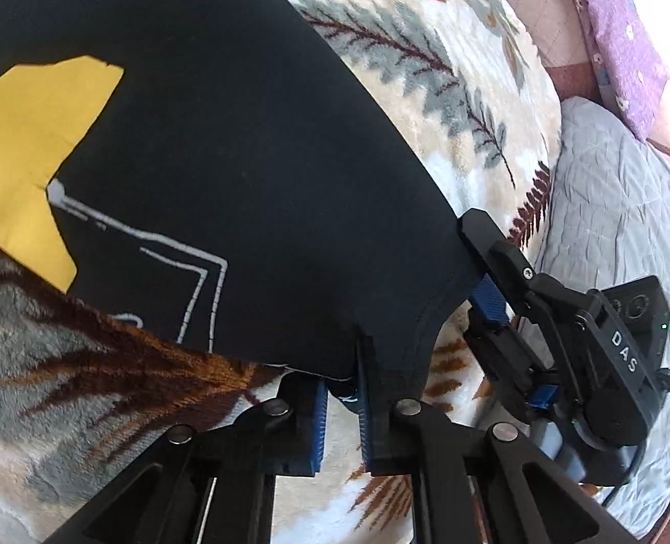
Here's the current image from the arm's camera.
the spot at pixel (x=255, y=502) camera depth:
1.9 in
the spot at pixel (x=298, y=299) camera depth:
4.2 in
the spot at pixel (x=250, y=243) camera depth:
3.7 in
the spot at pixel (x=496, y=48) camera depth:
8.2 in
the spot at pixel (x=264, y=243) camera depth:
3.8 in
